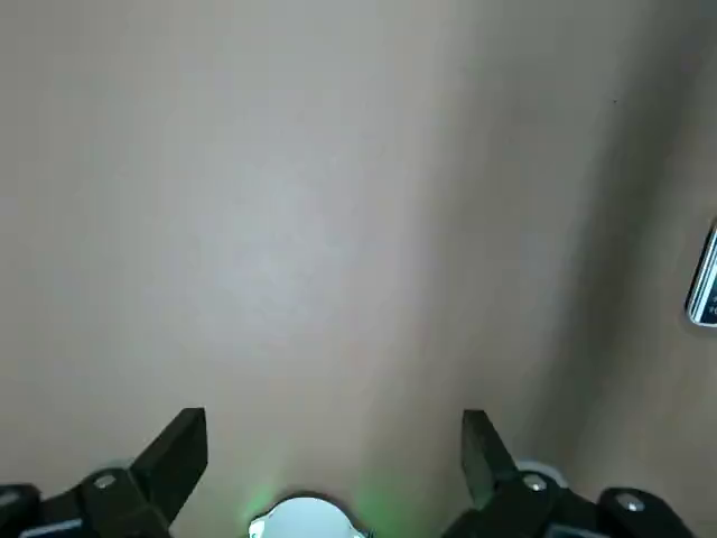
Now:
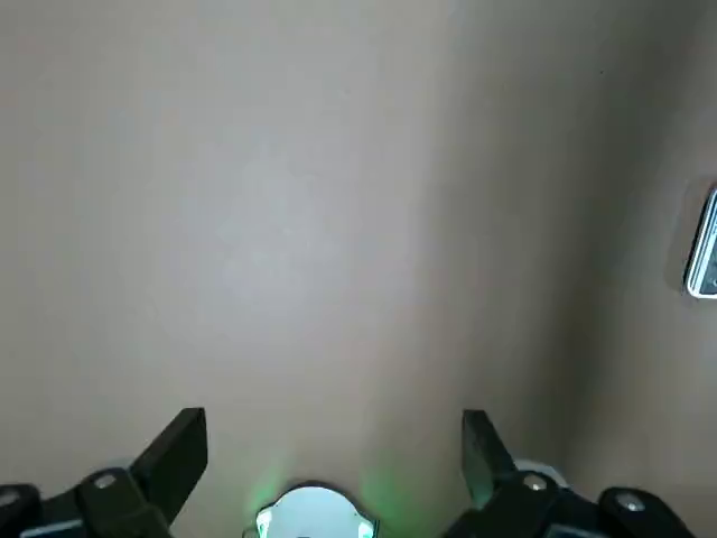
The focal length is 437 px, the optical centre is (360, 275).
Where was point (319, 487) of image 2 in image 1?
[313, 497]
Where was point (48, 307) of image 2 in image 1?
[50, 304]
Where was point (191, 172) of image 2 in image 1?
[203, 176]
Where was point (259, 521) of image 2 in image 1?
[251, 530]
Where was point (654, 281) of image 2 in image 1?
[657, 307]
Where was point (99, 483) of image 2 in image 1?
on the gripper
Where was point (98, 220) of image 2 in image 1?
[106, 219]
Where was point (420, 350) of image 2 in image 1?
[423, 364]
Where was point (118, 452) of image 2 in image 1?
[111, 453]
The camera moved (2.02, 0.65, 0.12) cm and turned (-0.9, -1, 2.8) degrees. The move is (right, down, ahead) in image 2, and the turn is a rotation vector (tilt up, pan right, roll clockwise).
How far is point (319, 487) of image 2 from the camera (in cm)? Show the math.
In image 1: (313, 497)
Lens distortion: small
Corrected for the turn = (313, 497) rotated by (0.9, 1, -2.8) degrees = (332, 490)
Disparity in x = 332 - 319 = 13 px
Pixels from centre = 332 - 360 = -28 px
Depth = (focal length * move right - pixels from centre * move ahead) / disparity = (437 * 2.02 - (-28) * 0.12) / 13 = (882.74 - (-3.36)) / 13 = 886.1 / 13 = 68.2 cm
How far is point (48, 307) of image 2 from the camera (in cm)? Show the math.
In image 1: (50, 304)
Lens distortion: small
Corrected for the turn = (50, 304) rotated by (0.9, 1, -2.8) degrees = (63, 312)
Disparity in x = 63 - 48 = 15 px
Pixels from centre = 63 - 360 = -297 px
Depth = (focal length * move right - pixels from centre * move ahead) / disparity = (437 * 2.02 - (-297) * 0.12) / 15 = (882.74 - (-35.64)) / 15 = 918.38 / 15 = 61.2 cm
